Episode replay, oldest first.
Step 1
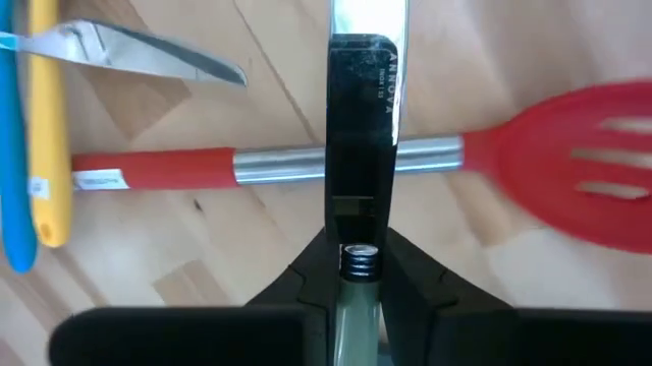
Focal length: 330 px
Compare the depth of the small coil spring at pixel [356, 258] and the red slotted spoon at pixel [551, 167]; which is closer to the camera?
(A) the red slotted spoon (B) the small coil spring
(B) the small coil spring
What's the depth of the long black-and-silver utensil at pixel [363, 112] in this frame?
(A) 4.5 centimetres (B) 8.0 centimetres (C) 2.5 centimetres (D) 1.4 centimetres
(B) 8.0 centimetres
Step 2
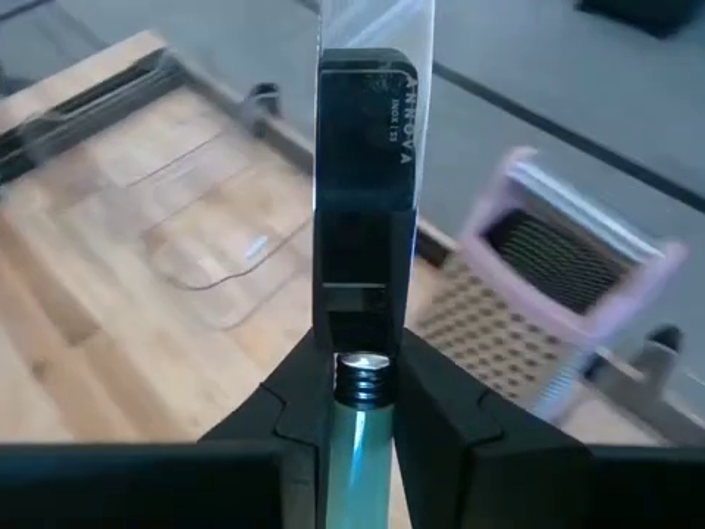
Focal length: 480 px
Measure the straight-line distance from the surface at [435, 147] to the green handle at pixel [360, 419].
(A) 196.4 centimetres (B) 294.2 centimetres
(A) 196.4 centimetres
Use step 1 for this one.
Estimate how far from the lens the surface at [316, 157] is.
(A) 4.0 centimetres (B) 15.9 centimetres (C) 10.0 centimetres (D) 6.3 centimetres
(B) 15.9 centimetres
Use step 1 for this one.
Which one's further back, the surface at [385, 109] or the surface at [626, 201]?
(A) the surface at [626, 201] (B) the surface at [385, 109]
(A) the surface at [626, 201]
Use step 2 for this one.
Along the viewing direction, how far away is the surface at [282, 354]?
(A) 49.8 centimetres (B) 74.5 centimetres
(A) 49.8 centimetres
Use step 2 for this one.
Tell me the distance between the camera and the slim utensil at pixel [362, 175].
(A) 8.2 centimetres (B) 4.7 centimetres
(A) 8.2 centimetres
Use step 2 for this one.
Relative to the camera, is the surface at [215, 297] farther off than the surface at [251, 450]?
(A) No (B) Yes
(B) Yes
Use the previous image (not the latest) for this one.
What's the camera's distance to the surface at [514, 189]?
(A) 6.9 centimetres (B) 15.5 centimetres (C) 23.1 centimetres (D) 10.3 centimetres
(B) 15.5 centimetres
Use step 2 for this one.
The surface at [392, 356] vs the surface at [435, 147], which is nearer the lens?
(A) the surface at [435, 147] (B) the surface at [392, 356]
(B) the surface at [392, 356]
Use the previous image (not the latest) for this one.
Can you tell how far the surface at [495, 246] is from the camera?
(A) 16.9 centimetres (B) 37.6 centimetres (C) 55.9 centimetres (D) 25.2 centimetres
(A) 16.9 centimetres
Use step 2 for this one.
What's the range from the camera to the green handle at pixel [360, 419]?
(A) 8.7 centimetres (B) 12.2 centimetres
(A) 8.7 centimetres
